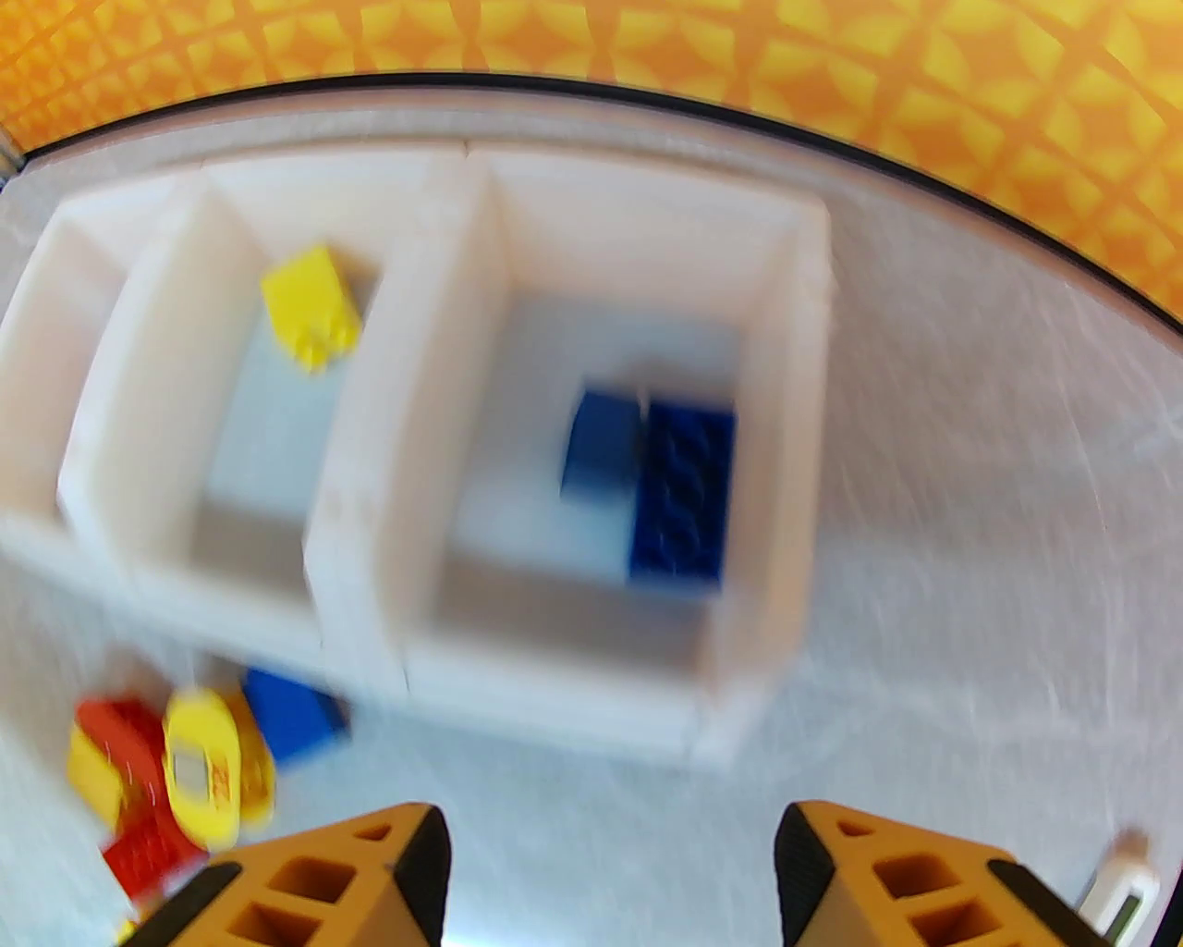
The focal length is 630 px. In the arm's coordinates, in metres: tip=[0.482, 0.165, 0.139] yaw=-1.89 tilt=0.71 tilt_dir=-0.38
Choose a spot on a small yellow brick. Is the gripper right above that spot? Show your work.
Small yellow brick: pixel (309, 305)
Going straight down, the gripper lands at: (590, 739)
Offset right in the picture ≈ -0.109 m
Offset up in the picture ≈ 0.155 m
Picture right, in the arm's axes = (cos(yaw), sin(yaw)) = (cos(-1.89), sin(-1.89)) = (-0.314, -0.949)
Picture up, in the arm's axes = (-sin(yaw), cos(yaw)) = (0.949, -0.314)
Move = offset right × picture right + offset up × picture up = -0.109 × (-0.314, -0.949) + 0.155 × (0.949, -0.314) = (0.181, 0.055) m
New position = tip + move = (0.482, 0.165) + (0.181, 0.055) = (0.663, 0.220) m
Length of the move = √(0.181² + 0.055²) = 0.189 m
Lined up (within 0.02 m)? 0.189 ≥ 0.02, so no
